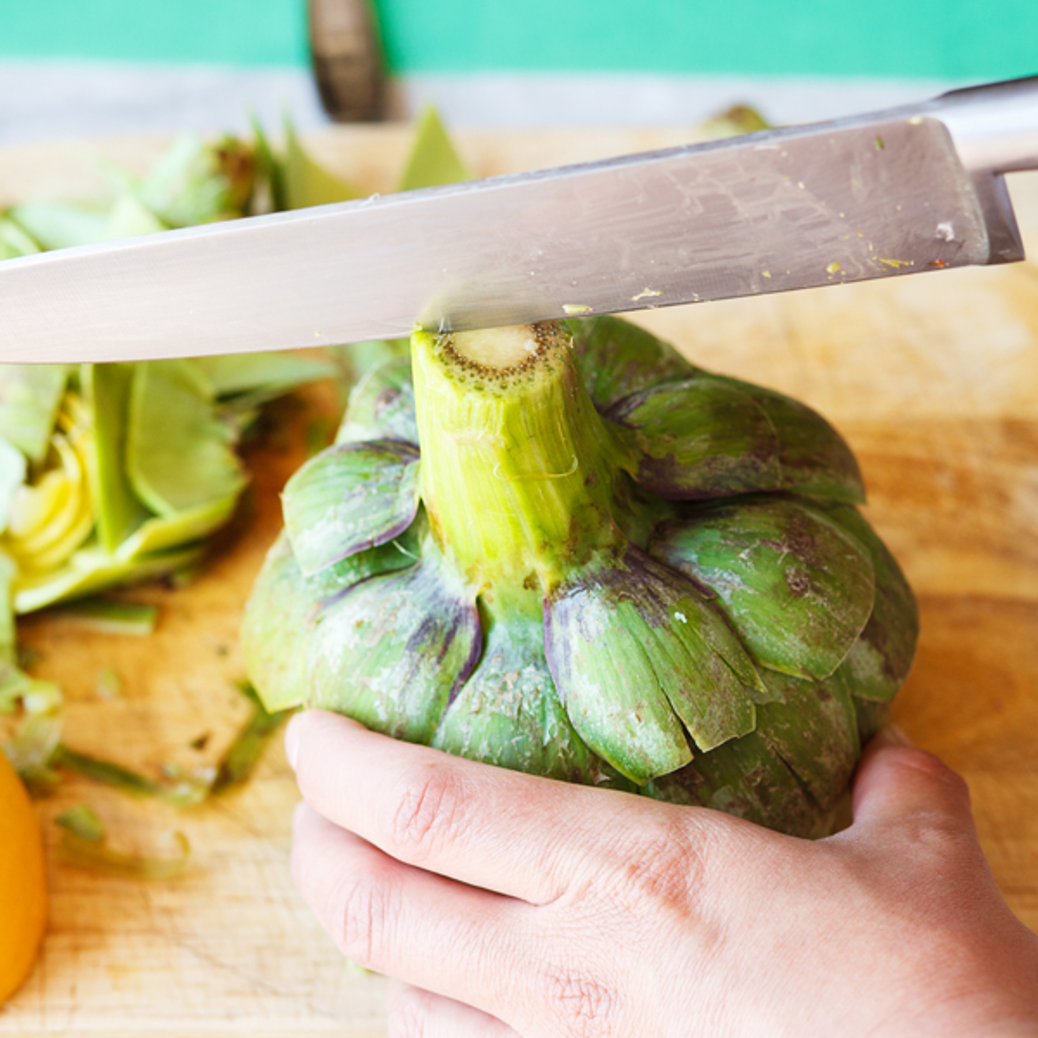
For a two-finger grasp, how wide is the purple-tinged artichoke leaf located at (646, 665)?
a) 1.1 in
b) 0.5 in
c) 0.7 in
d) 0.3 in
a
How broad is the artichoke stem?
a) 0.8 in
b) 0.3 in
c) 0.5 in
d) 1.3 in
d
